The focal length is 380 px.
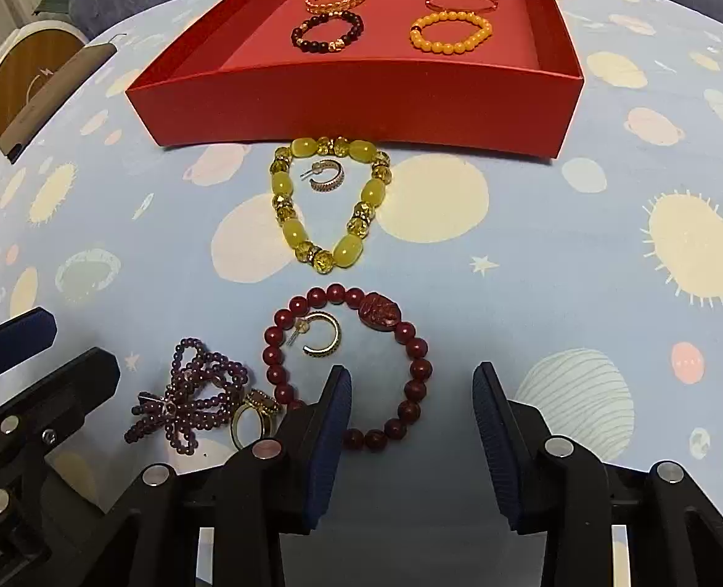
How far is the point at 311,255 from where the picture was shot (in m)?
0.159

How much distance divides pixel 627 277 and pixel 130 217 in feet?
0.874

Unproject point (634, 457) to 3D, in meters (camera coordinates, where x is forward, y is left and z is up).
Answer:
(0.104, -0.097, -0.062)

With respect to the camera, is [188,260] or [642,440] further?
[188,260]

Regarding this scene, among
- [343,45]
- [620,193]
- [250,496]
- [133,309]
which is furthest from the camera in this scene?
[343,45]

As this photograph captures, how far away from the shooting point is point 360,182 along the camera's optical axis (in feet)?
0.575

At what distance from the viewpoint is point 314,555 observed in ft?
0.369

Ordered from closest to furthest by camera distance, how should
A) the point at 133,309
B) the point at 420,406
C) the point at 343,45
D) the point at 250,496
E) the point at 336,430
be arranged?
the point at 250,496
the point at 336,430
the point at 420,406
the point at 133,309
the point at 343,45

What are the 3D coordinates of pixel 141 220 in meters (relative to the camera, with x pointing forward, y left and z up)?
(0.196, 0.131, 0.041)

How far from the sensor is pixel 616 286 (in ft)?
0.436

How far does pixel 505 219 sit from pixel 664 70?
0.217 metres

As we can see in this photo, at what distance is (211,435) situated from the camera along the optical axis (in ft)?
0.445

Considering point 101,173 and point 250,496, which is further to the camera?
point 101,173

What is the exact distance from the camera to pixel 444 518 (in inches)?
4.38

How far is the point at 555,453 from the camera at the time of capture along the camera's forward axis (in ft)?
0.230

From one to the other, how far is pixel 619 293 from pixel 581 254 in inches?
0.94

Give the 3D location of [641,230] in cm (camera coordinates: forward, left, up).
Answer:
(14.0, -12.8, 2.9)

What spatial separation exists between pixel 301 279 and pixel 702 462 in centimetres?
18.5

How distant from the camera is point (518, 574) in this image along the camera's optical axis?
96 millimetres

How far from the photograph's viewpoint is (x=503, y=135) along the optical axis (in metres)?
0.155

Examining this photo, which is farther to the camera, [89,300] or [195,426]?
[89,300]

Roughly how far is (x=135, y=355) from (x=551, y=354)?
182 mm

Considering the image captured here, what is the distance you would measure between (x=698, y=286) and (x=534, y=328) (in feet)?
0.290
